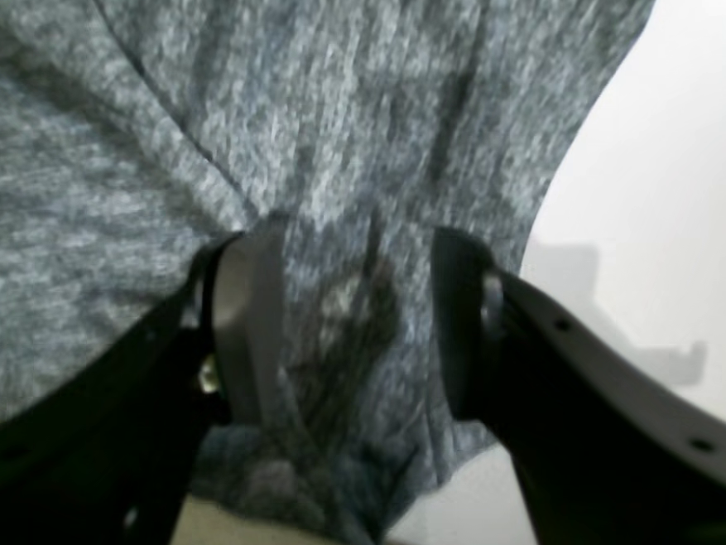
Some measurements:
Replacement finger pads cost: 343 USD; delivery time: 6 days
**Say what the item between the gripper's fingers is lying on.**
The grey fabric is lying on a pale, smooth surface.

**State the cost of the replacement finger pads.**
343 USD

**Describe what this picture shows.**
A close-up from a gripper camera shows two blurry dark fingers over a rumpled, heathered grey cloth on a whitish surface.

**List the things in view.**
A piece of heathered grey fabric, two dark gripper fingers and a pale surface are in view.

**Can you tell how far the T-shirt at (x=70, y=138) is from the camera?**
11 cm

